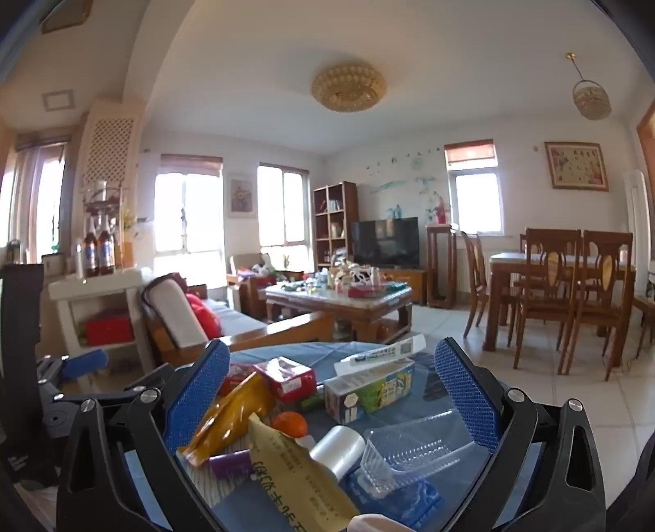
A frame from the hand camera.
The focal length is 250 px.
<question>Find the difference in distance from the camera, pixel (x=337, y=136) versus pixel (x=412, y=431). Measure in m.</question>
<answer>The extra depth of pixel (x=337, y=136) over pixel (x=412, y=431) is 3.73 m.</answer>
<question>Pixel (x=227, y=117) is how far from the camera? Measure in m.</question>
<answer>Pixel (x=227, y=117) appears at a camera distance of 2.82 m.</answer>
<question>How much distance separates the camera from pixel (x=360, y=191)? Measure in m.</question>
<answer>Pixel (x=360, y=191) lies at roughly 4.57 m from the camera.</answer>
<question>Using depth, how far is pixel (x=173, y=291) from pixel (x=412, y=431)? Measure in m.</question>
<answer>The distance from pixel (x=173, y=291) to pixel (x=412, y=431) is 0.93 m.</answer>
